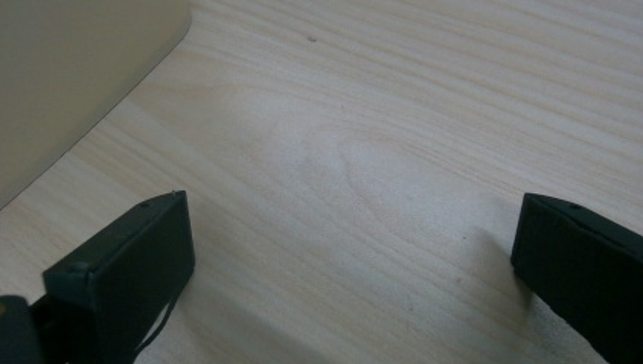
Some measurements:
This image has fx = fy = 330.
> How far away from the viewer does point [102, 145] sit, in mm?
Maybe 135 millimetres.
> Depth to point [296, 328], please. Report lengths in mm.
Around 104 millimetres.
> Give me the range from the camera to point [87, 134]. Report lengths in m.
Somewhere near 0.14 metres.
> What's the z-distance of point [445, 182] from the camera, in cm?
Somewhere near 12 centimetres.
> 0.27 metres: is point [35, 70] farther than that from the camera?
Nope
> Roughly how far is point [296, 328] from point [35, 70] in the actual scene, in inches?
5 inches or so.
